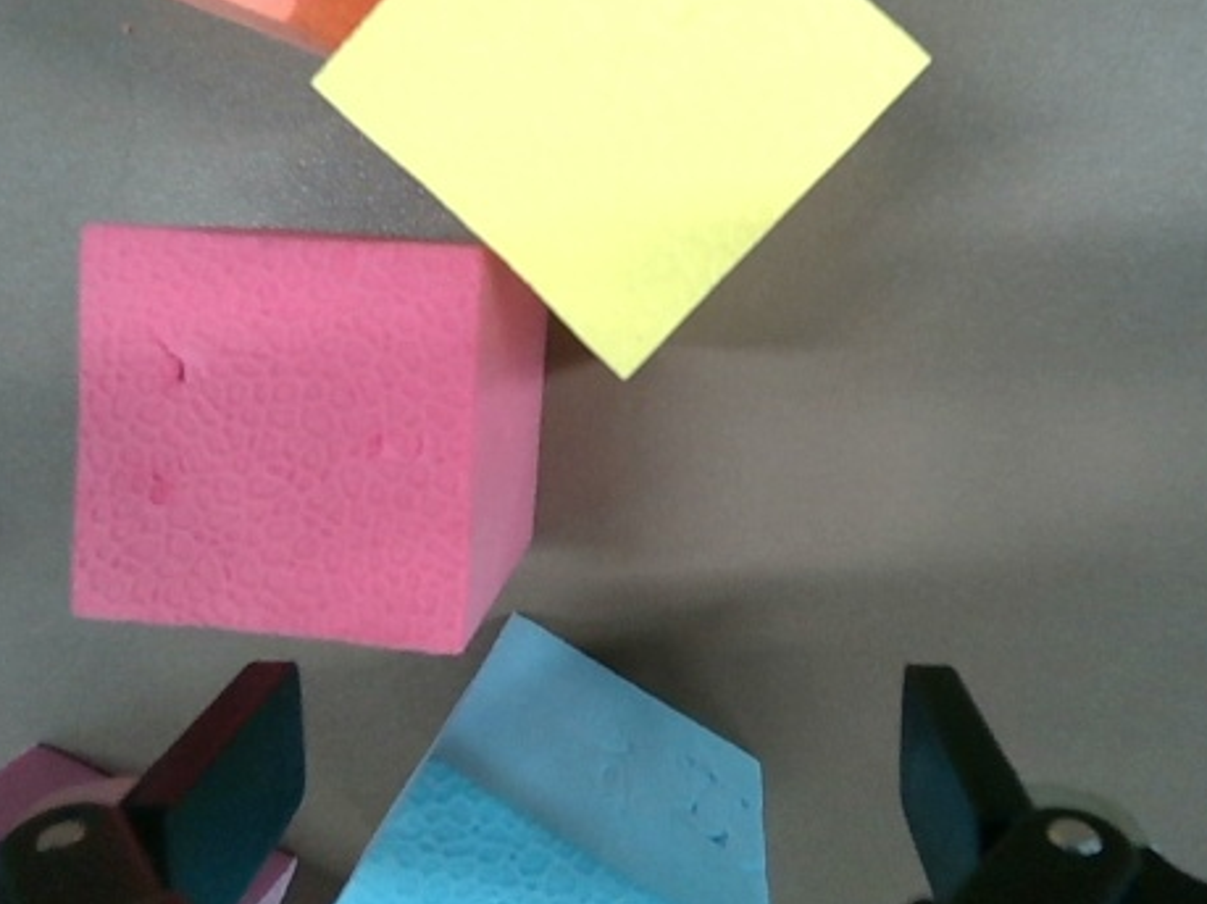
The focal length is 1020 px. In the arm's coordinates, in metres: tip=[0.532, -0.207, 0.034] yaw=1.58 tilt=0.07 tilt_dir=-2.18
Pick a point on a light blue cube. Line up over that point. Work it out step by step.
Light blue cube: pixel (569, 810)
Spot straight below the gripper: (627, 633)
Offset right in the picture ~ -0.003 m
Offset up in the picture ~ -0.009 m
Picture right, in the arm's axes = (cos(yaw), sin(yaw)) = (cos(1.58), sin(1.58)) = (-0.009, 1.000)
Picture up, in the arm's axes = (-sin(yaw), cos(yaw)) = (-1.000, -0.009)
Move = offset right * picture right + offset up * picture up = -0.003 * (-0.009, 1.000) + (-0.009) * (-1.000, -0.009) = (0.009, -0.003) m
Goal = tip + move = (0.532, -0.207) + (0.009, -0.003) = (0.541, -0.210) m
Length of the move = sqrt(0.009**2 + (-0.003)**2) = 0.009 m
Already lined up (within 0.02 m)? 0.009 < 0.02, so yes
